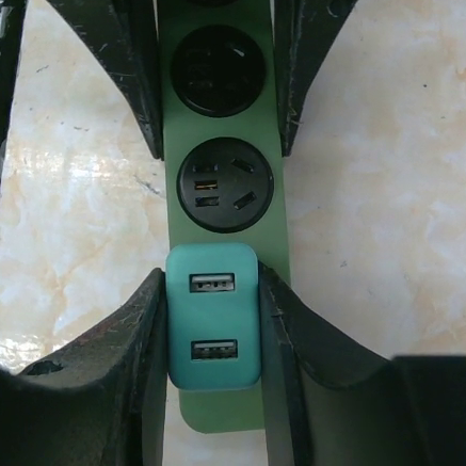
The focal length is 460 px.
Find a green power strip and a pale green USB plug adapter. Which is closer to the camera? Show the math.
Green power strip: at (218, 412), depth ≈ 16.9 cm
Pale green USB plug adapter: at (211, 269), depth ≈ 12.5 cm
Compare the depths: 12.5 < 16.9
Closer: pale green USB plug adapter
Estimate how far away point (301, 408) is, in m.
0.06
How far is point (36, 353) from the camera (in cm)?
20.1
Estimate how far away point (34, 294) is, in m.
0.20
